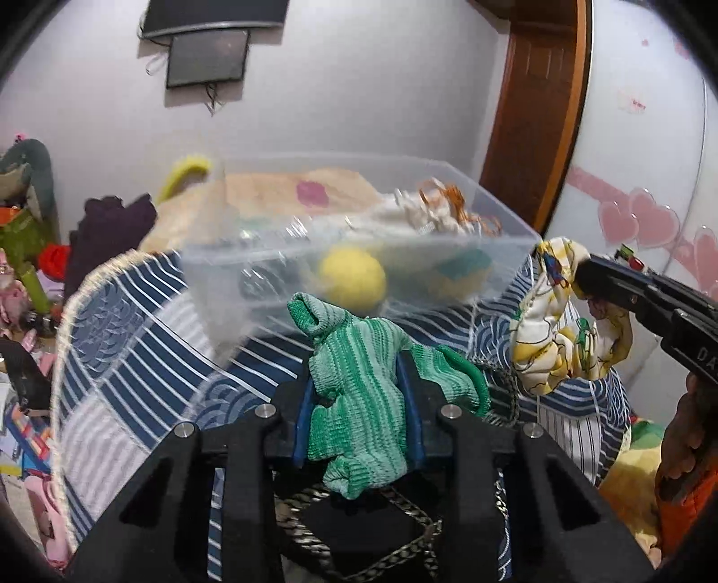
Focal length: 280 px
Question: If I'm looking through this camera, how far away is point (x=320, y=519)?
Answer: The distance from the camera to point (x=320, y=519) comes out to 8.2 cm.

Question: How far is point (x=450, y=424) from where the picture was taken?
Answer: Point (x=450, y=424) is at a depth of 7.1 cm.

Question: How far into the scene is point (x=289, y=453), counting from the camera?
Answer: Looking through the camera, point (x=289, y=453) is about 6.5 cm away.

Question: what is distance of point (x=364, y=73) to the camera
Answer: The distance between the lens and point (x=364, y=73) is 122.8 cm.

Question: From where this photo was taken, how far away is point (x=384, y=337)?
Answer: The range from the camera to point (x=384, y=337) is 11.2 cm.

